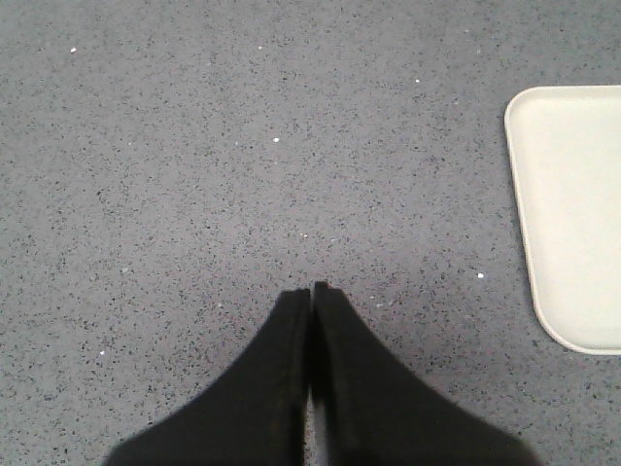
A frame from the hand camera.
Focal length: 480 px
Quick one: depth of the surface at (78,437) (cm)? Use a full sentence. -> The range from the camera to the surface at (78,437) is 34.3 centimetres.
Quick one: depth of the surface at (535,443) (cm)? Use a full sentence. -> The range from the camera to the surface at (535,443) is 32.1 centimetres.
Quick one: depth of the surface at (353,150) (cm)? Use a full sentence. -> The range from the camera to the surface at (353,150) is 41.3 centimetres.
Quick one: depth of the surface at (193,246) (cm)? Use a full sentence. -> The range from the camera to the surface at (193,246) is 38.9 centimetres.
Quick one: depth of the surface at (556,285) (cm)? Use a full sentence. -> The range from the camera to the surface at (556,285) is 35.6 centimetres.
Quick one: depth of the surface at (65,270) (cm)? Use a full sentence. -> The range from the camera to the surface at (65,270) is 39.0 centimetres.
How far off is the surface at (89,95) from whoever took this picture (cm)? Tell me briefly. -> The scene depth at the surface at (89,95) is 45.4 centimetres.
How far off is the surface at (78,437) from the surface at (193,246) (cm)? Use a full sentence. -> The straight-line distance between the surface at (193,246) and the surface at (78,437) is 15.5 centimetres.
